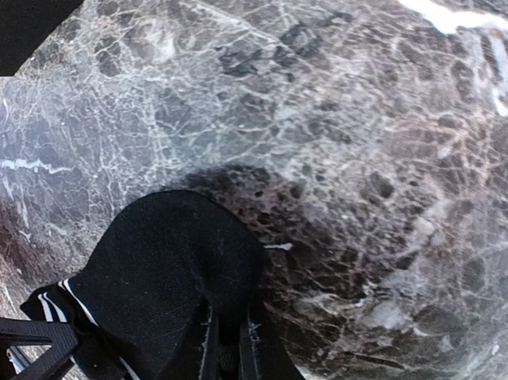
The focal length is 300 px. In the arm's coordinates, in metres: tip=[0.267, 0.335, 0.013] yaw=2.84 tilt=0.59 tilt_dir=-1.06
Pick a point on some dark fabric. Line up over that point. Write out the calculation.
Dark fabric: at (11, 3)
Where the gripper would land: (234, 317)
Gap right in the picture ≈ -0.079 m
Gap up in the picture ≈ 0.121 m
Picture right, in the arm's axes = (cos(yaw), sin(yaw)) = (cos(2.84), sin(2.84)) = (-0.955, 0.297)
Picture up, in the arm's axes = (-sin(yaw), cos(yaw)) = (-0.297, -0.955)
Move = gap right · picture right + gap up · picture up = -0.079 · (-0.955, 0.297) + 0.121 · (-0.297, -0.955) = (0.040, -0.139) m
New position = tip + move = (0.267, 0.335) + (0.040, -0.139) = (0.307, 0.196) m
Distance to move = √(0.040² + (-0.139)²) = 0.145 m
Lined up before moving (within 0.02 m)? 0.145 ≥ 0.02, so no
